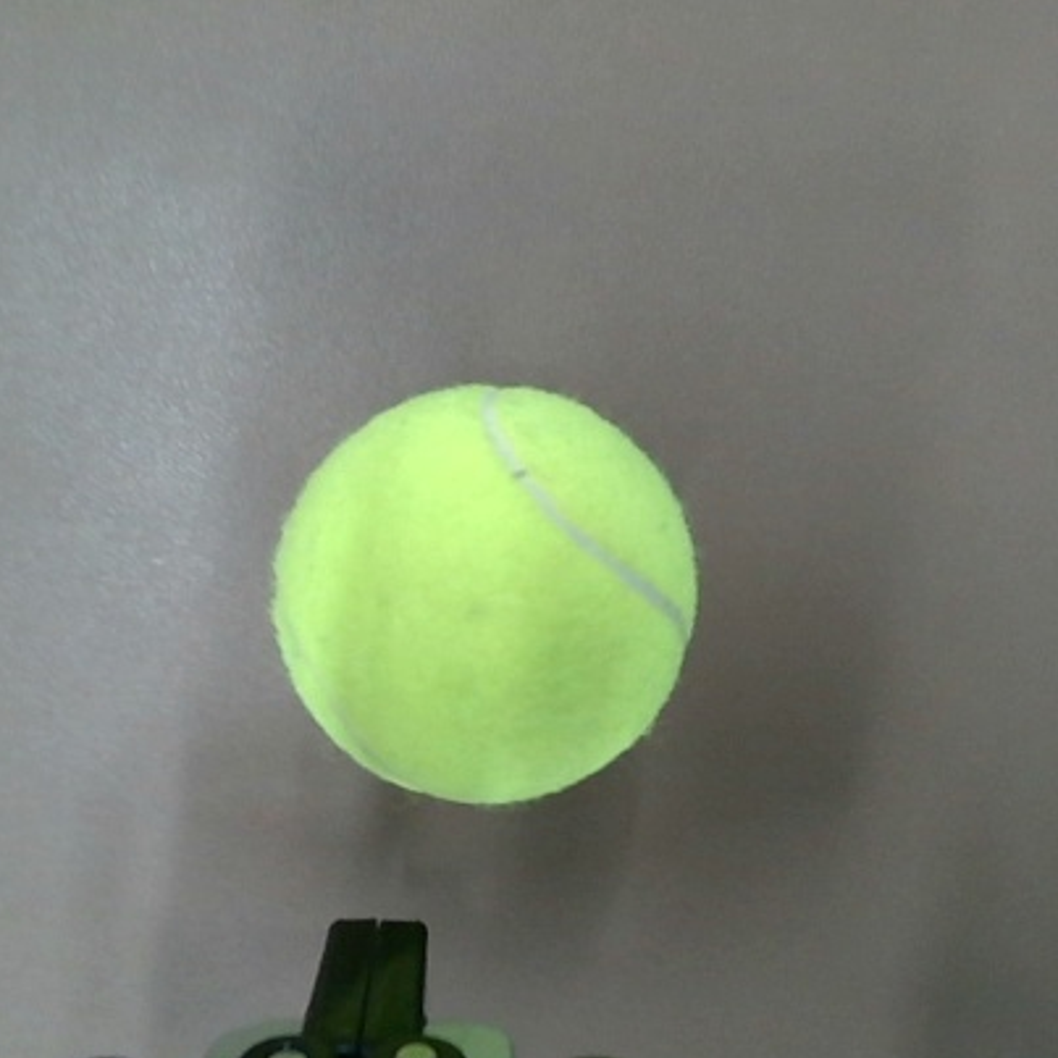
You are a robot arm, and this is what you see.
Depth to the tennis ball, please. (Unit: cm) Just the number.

13.2

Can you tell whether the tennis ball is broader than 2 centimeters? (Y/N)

Y.

